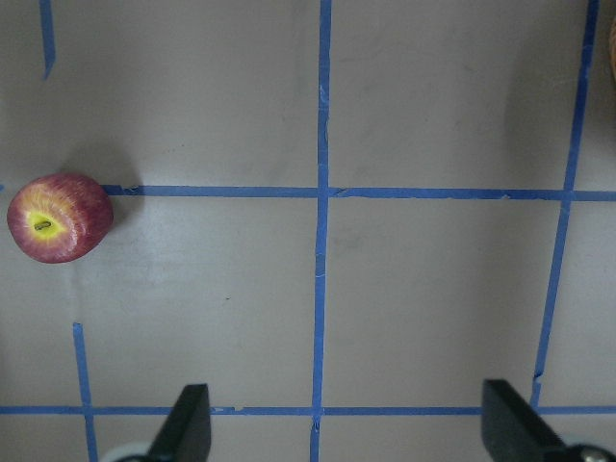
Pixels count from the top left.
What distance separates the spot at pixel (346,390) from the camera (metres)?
0.479
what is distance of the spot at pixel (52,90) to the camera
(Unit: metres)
0.400
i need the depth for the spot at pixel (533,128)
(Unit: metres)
0.417
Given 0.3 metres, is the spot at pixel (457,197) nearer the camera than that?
No.
